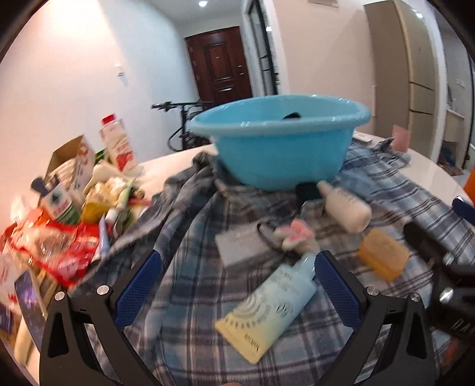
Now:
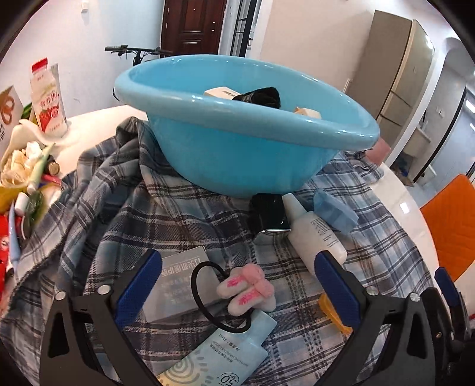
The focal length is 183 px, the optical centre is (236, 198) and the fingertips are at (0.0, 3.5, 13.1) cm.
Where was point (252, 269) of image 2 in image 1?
[296, 222]
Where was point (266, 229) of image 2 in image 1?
[306, 201]
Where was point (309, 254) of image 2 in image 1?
[342, 215]
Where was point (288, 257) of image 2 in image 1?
[328, 224]
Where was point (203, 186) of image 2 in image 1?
[261, 187]
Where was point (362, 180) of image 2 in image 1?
[389, 166]
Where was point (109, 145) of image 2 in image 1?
[188, 172]
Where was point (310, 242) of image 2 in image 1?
[340, 205]
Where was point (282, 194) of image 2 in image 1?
[317, 181]
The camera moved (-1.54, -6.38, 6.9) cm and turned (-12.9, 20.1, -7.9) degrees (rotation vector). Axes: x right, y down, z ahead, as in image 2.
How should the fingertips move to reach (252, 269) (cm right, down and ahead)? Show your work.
Same point in image 1: (296, 222)
Lens distortion: small
Without the rotation = (296, 222) rotated by (12.9, -20.1, 7.9) degrees = (229, 183)
Parallax in y = 183 - 269 = -86 px
Pixels from centre = 183 - 198 = -15 px
Depth = (focal length · move down - pixels from centre · move ahead) / parallax = (183 · (-6.38) - (-15) · 6.9) / (-86) = (-1167.54 - (-103.5)) / (-86) = -1064.04 / (-86) = 12.4 cm
Right of the camera ≈ 1.1 cm
Down from the camera ≈ 5.2 cm
From the fingertips = (right, down, depth) - fingertips = (1.1, 5.2, 12.4) - (0.0, 3.5, 13.1) = (1.1, 1.7, -0.7) cm
If I closed now, would that point be between the fingertips? maybe
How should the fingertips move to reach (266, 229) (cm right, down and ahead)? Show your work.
Same point in image 1: (306, 201)
Lens distortion: small
Without the rotation = (306, 201) rotated by (12.9, -20.1, 7.9) degrees = (241, 165)
Parallax in y = 165 - 229 = -64 px
Pixels from centre = 165 - 198 = -33 px
Depth = (focal length · move down - pixels from centre · move ahead) / parallax = (183 · (-6.38) - (-33) · 6.9) / (-64) = (-1167.54 - (-227.7)) / (-64) = -939.84 / (-64) = 14.7 cm
Right of the camera = (x - centre x) · depth / focal length = (266 - 236) · 14.7 / 183 = 2.4 cm
Down from the camera = (y - centre y) · depth / focal length = (229 - 198) · 14.7 / 183 = 2.5 cm
From the fingertips = (right, down, depth) - fingertips = (2.4, 2.5, 14.7) - (0.0, 3.5, 13.1) = (2.4, -1.0, 1.6) cm
If I closed now, would that point be between the fingertips? no
